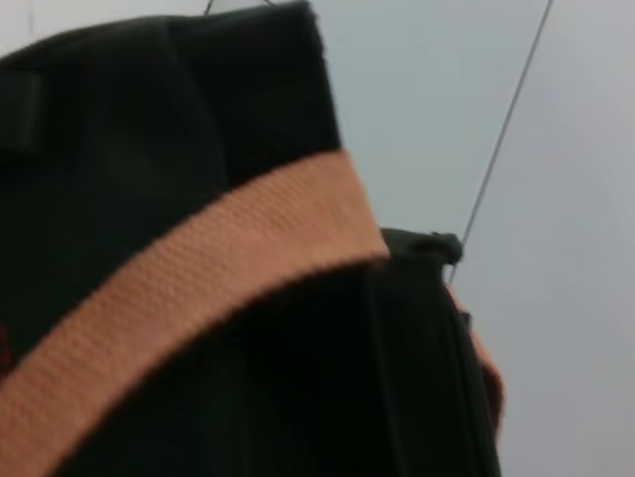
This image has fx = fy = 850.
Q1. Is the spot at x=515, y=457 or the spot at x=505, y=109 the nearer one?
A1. spot at x=515, y=457

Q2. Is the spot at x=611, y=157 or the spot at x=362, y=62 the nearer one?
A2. spot at x=611, y=157

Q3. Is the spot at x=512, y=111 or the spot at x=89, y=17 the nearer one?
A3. spot at x=512, y=111

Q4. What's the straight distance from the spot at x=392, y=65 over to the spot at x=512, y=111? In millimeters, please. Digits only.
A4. 128

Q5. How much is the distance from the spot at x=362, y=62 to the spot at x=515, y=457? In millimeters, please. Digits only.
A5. 370

